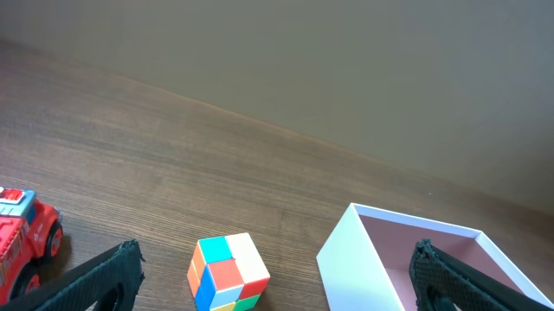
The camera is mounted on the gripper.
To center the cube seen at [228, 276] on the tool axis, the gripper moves 0.038 m to the left and 0.105 m down.
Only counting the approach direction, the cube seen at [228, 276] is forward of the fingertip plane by 0.082 m.
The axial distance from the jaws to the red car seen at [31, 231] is 0.077 m.
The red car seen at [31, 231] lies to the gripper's left.
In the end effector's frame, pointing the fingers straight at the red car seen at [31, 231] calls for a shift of 0.168 m to the left and 0.059 m down.
